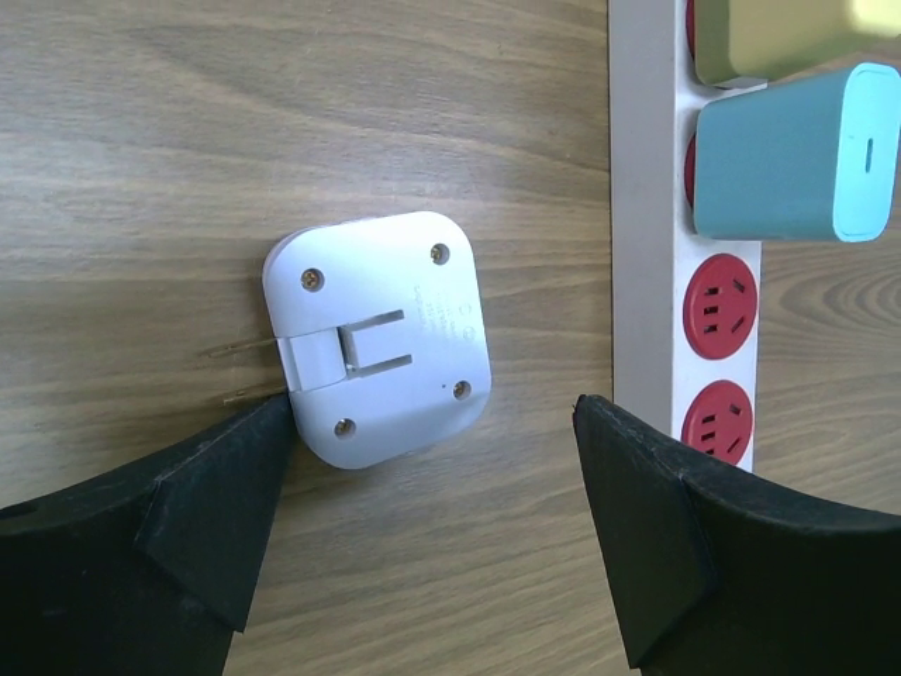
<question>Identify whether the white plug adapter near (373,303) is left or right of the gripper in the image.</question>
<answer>Hmm, left.</answer>
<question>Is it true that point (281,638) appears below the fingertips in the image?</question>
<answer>Yes.</answer>
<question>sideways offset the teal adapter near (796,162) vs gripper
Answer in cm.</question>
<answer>I'd say 9.4 cm right.</answer>
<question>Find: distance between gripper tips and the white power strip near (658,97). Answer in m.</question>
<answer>0.120 m, roughly.</answer>
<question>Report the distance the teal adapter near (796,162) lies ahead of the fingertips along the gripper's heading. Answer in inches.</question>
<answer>Still 1.7 in.</answer>
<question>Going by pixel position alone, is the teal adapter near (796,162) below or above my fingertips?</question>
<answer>The teal adapter near (796,162) appears above the fingertips in the photo.</answer>
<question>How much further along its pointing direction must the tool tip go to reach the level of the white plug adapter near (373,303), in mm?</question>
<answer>16 mm.</answer>
